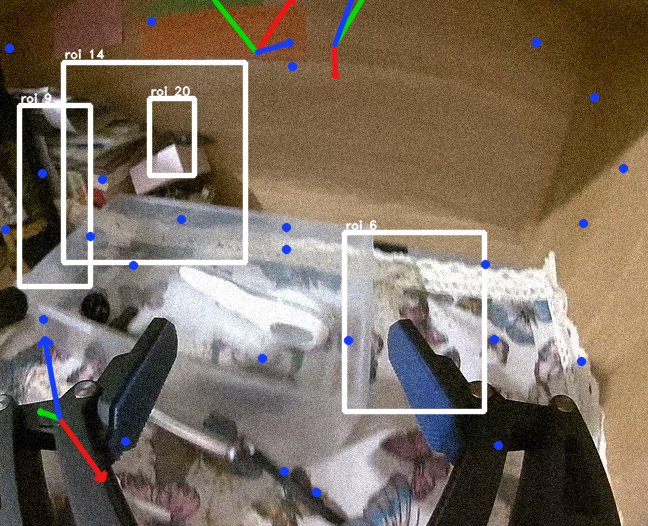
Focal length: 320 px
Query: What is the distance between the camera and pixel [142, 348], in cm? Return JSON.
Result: {"result_cm": 8.2}
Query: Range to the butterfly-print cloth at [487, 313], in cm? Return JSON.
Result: {"result_cm": 30.3}
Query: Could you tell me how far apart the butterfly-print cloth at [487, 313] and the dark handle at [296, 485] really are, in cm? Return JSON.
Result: {"result_cm": 24.4}
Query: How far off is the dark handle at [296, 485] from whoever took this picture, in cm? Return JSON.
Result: {"result_cm": 16.8}
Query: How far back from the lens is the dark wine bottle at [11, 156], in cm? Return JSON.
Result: {"result_cm": 19.8}
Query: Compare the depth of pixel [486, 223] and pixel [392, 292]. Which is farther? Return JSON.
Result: {"result": "pixel [486, 223]"}
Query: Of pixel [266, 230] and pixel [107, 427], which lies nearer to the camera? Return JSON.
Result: {"result": "pixel [107, 427]"}
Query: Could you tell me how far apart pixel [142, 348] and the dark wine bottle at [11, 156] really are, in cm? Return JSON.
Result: {"result_cm": 31.7}
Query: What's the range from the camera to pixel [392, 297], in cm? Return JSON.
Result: {"result_cm": 31.3}
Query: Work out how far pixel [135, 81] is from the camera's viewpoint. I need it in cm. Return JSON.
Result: {"result_cm": 31.2}
